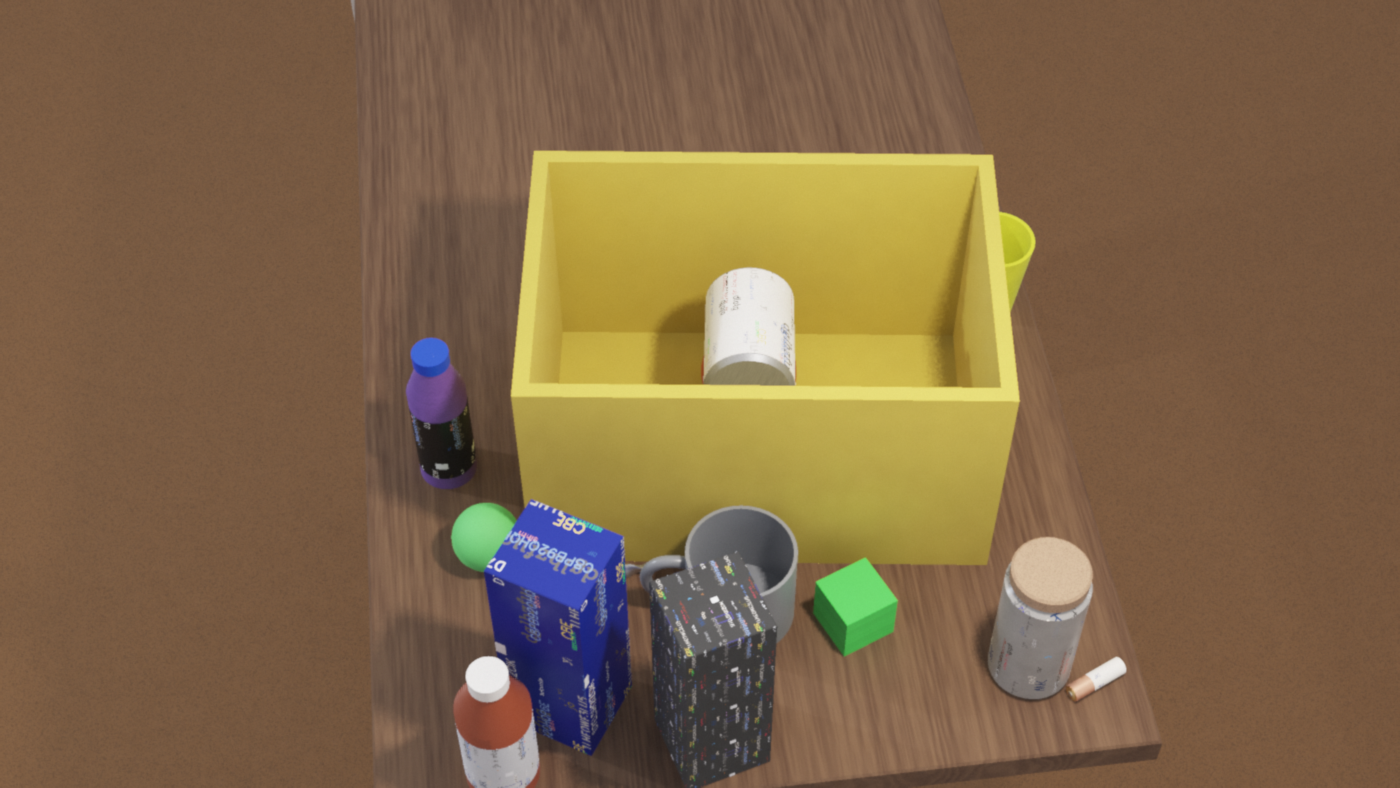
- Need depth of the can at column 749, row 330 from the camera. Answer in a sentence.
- Seen from the camera, the can at column 749, row 330 lies at a depth of 1.60 m.
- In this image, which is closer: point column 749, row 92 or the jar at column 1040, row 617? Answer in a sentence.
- Weighing point column 749, row 92 against the jar at column 1040, row 617 for camera distance, the nearer is the jar at column 1040, row 617.
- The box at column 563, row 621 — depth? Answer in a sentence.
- In camera coordinates, the box at column 563, row 621 has a depth of 1.41 m.
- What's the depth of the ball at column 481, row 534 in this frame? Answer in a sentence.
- The distance between the lens and the ball at column 481, row 534 is 1.62 m.
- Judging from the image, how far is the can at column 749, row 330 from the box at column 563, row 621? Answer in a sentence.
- The can at column 749, row 330 and the box at column 563, row 621 are 0.32 m apart.
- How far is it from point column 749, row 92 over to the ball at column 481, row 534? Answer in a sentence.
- Between point column 749, row 92 and the ball at column 481, row 534, the distance is 0.62 m.
